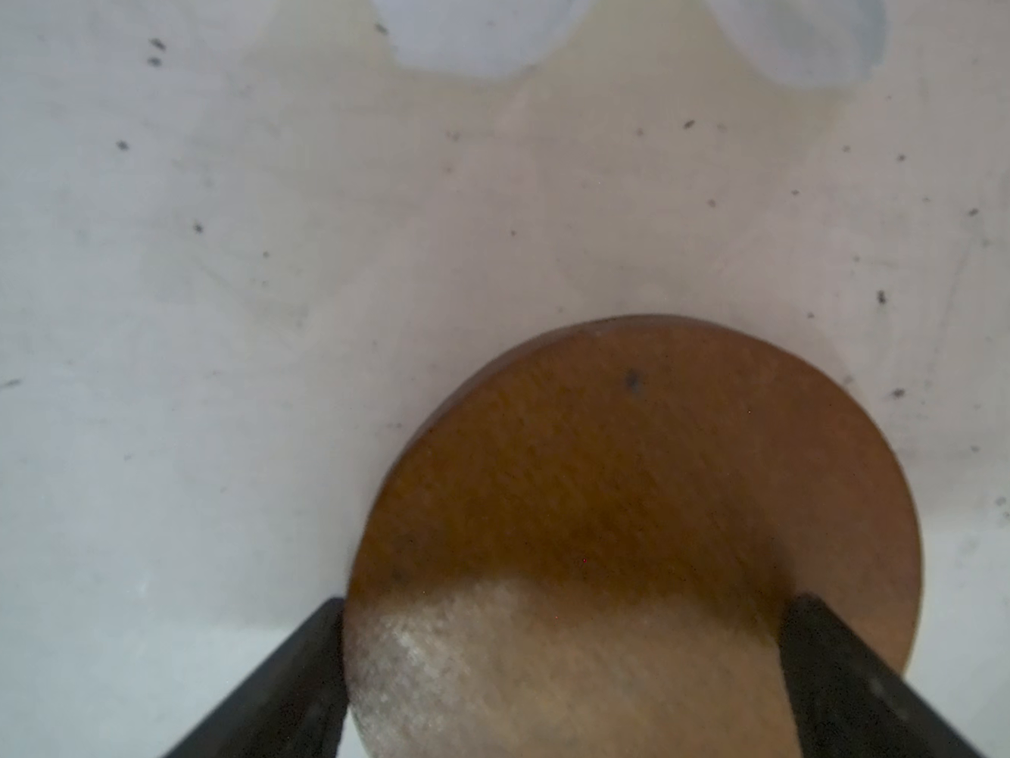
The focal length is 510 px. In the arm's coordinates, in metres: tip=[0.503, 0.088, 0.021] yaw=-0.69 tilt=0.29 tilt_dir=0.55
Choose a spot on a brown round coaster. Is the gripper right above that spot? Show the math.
Brown round coaster: at (652, 480)
Going straight down, the gripper lands at: (563, 626)
Error right in the picture ~ 0.014 m
Error up in the picture ~ 0.028 m
Picture right, in the arm's axes = (cos(yaw), sin(yaw)) = (cos(-0.69), sin(-0.69)) = (0.771, -0.637)
Picture up, in the arm's axes = (-sin(yaw), cos(yaw)) = (0.637, 0.771)
Move = error right * picture right + error up * picture up = 0.014 * (0.771, -0.637) + 0.028 * (0.637, 0.771) = (0.029, 0.013) m
Target = tip + move = (0.503, 0.088) + (0.029, 0.013) = (0.532, 0.101) m
Length of the move = sqrt(0.029**2 + 0.013**2) = 0.032 m
Lined up (within 0.02 m)? 0.032 >= 0.02, so no
